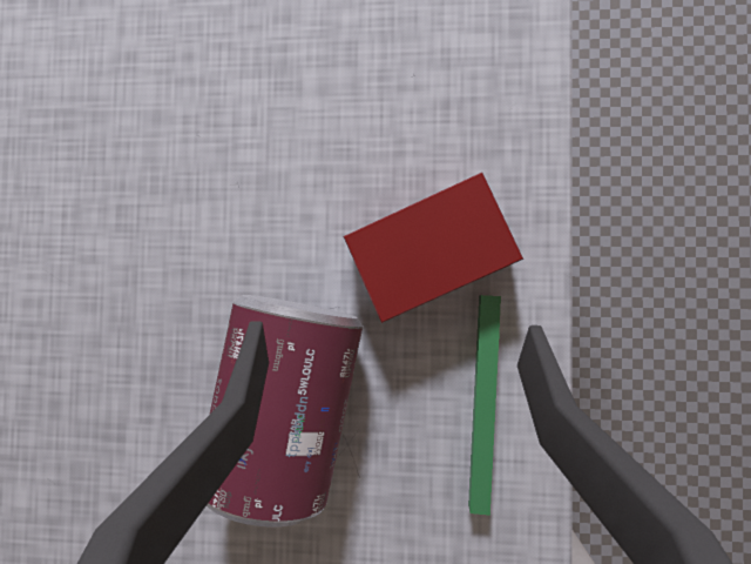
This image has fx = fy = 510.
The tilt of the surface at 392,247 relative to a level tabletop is 0 deg.
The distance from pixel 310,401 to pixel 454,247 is 11.4 centimetres.
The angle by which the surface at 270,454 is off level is 13 deg.
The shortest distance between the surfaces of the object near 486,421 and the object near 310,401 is 7.1 centimetres.
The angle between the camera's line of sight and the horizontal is 84 deg.
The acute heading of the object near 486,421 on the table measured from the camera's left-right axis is 87 deg.
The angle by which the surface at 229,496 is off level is 11 deg.
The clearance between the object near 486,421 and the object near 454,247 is 0.9 centimetres.
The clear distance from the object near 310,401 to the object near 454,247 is 1.1 centimetres.
